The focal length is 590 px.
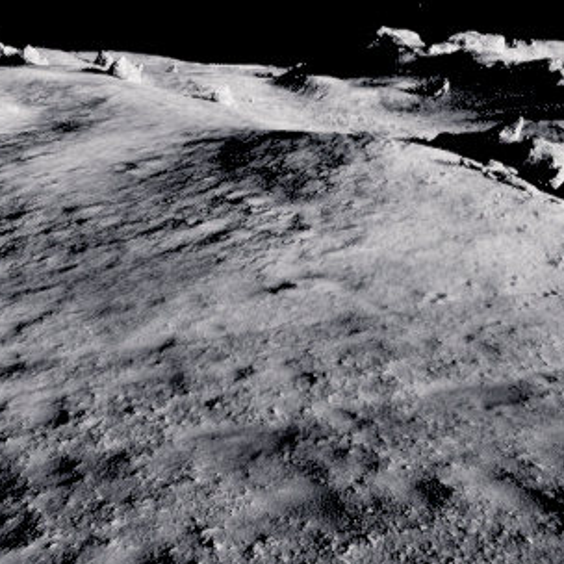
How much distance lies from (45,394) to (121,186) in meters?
19.2

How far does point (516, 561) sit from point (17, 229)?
747 inches

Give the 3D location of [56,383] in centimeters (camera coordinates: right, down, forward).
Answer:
(-358, 159, 887)

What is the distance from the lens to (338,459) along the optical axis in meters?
7.21

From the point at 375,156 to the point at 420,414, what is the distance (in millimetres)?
23224

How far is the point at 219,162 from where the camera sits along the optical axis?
29991 mm

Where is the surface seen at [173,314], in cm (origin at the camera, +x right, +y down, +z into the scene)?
(-235, 69, 1252)

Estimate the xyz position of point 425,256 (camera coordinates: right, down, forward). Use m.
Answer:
(3.92, -0.62, 18.31)

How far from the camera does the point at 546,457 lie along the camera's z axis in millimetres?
7604

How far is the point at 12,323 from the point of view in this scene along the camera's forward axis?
11528 mm

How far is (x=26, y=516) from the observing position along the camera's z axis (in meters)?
5.31

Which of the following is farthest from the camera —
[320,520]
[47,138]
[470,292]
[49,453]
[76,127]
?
[76,127]

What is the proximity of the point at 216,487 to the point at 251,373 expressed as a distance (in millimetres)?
3717

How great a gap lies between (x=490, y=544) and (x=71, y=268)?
13400 millimetres

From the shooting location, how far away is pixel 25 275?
15350 millimetres

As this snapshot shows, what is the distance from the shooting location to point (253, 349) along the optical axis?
435 inches

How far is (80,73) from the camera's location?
74297 mm

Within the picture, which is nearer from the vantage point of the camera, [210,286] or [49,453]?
[49,453]

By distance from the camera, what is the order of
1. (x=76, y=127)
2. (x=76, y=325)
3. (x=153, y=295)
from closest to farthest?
(x=76, y=325), (x=153, y=295), (x=76, y=127)

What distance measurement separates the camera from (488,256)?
18611 mm

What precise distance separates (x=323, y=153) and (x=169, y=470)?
26217 millimetres

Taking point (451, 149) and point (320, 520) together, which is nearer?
point (320, 520)

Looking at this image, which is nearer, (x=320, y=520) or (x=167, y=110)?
(x=320, y=520)
